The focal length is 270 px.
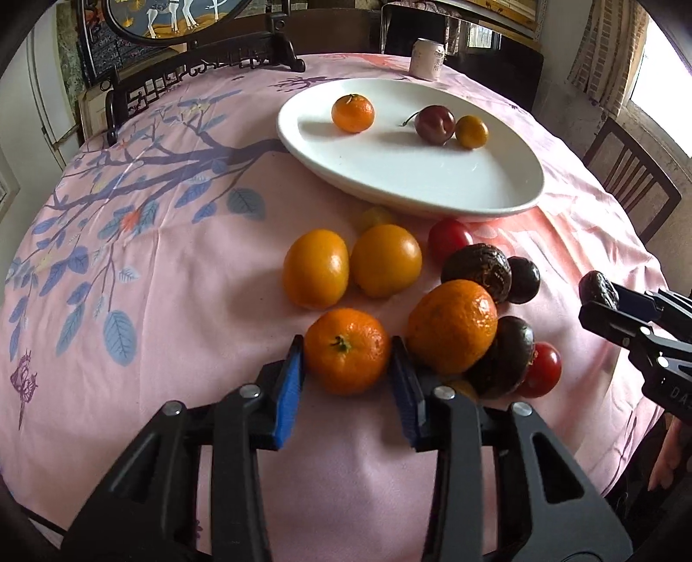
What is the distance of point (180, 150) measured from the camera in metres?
0.224

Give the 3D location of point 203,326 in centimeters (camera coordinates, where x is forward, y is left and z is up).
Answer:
(12.6, 7.6, -2.8)

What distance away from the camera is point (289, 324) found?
0.131 meters

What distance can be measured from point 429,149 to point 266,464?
0.267m

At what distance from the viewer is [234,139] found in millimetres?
227

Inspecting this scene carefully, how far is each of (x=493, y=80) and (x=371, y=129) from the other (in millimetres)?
1608

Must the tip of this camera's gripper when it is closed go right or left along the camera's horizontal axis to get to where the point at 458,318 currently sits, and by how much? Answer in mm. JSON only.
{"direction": "right", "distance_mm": 45}

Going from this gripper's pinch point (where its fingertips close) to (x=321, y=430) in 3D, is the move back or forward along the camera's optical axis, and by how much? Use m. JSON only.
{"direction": "back", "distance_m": 0.027}

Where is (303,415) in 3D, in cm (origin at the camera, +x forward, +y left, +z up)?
(10.7, 1.9, -6.4)

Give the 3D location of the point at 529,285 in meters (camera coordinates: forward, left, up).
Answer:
(0.130, -0.108, -0.006)

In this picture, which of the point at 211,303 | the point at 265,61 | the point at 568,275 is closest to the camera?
the point at 211,303

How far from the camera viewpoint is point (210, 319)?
129 mm

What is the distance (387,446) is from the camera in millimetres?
100

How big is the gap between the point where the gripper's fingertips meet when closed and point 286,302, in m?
0.037

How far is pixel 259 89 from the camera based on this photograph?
0.312m

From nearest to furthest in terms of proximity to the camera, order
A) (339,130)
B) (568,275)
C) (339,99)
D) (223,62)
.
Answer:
(568,275) → (339,99) → (339,130) → (223,62)

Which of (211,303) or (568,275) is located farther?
(568,275)

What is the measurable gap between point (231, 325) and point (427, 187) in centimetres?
16.7

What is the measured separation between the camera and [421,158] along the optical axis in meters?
0.213

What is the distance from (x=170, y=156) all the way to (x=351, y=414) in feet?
0.954

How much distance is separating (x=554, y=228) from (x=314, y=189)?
0.216 meters

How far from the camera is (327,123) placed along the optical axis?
0.766 feet

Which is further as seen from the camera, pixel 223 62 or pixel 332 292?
pixel 223 62

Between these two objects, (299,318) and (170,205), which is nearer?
(299,318)

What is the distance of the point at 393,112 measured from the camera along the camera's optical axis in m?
0.262

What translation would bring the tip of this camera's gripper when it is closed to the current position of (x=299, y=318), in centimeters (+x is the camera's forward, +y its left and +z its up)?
(0.3, 2.4, 1.2)

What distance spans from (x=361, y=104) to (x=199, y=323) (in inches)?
8.45
